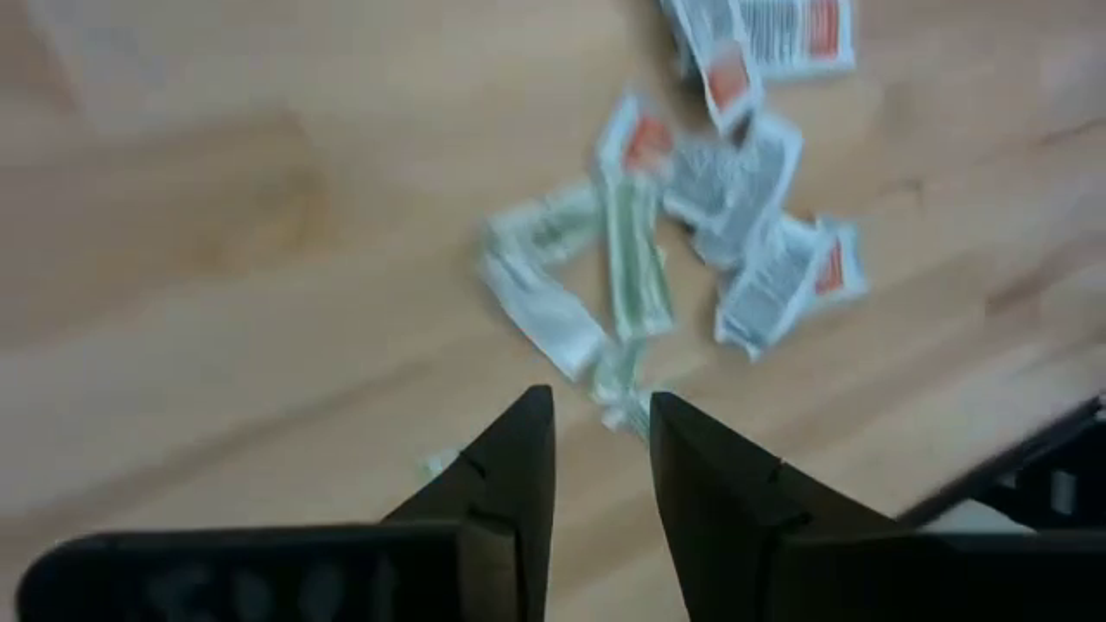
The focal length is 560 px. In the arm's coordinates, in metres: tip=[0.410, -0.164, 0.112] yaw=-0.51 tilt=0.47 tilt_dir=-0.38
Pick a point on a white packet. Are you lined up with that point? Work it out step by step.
White packet: at (728, 241)
Where the gripper would land: (464, 303)
Gap right in the image ~ 0.105 m
Gap up in the image ~ 0.015 m
Image right, in the arm's axes = (cos(yaw), sin(yaw)) = (cos(-0.51), sin(-0.51)) = (0.873, -0.488)
Image up, in the arm's axes = (-sin(yaw), cos(yaw)) = (0.488, 0.873)
Move = gap right * image right + gap up * image up = 0.105 * (0.873, -0.488) + 0.015 * (0.488, 0.873) = (0.099, -0.038) m
Target = tip + move = (0.410, -0.164) + (0.099, -0.038) = (0.509, -0.202) m
Length of the move = sqrt(0.099**2 + (-0.038)**2) = 0.106 m
Lined up (within 0.02 m)? 0.106 >= 0.02, so no
